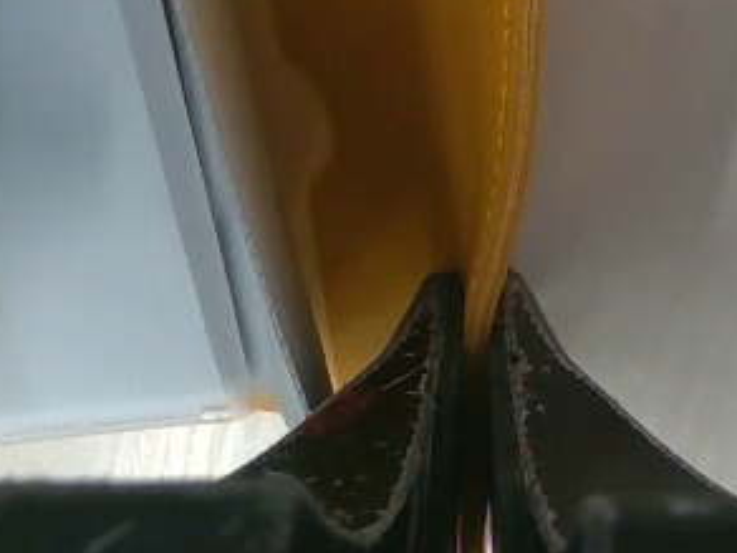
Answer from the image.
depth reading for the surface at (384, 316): 16 cm
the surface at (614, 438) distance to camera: 9 cm
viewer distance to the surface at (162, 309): 16 cm
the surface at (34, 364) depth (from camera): 17 cm
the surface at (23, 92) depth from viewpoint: 15 cm
